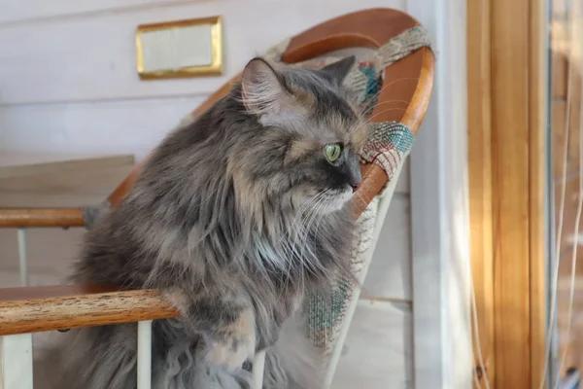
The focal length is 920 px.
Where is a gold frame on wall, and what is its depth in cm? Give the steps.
Position in the image: (189, 69)
Edges: (136, 56), (222, 44)
Span in the image = sqrt((222 - 136)^2 + (56 - 44)^2) = 87 px
Real span: about 15.3 cm
Depth = focal length * real span / span in the image = 920 * 15.3 / 87 = 161.8 cm
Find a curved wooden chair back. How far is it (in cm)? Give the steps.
Position in the image: (394, 79)
Edges: (108, 198), (428, 50)
Span in the image = sqrt((428 - 108)^2 + (198 - 50)^2) = 353 px
Real span: about 52.5 cm
Depth = focal length * real span / span in the image = 920 * 52.5 / 353 = 136.8 cm
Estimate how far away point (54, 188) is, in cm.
185.2
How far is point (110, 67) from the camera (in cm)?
175.3
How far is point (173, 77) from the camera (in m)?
1.681
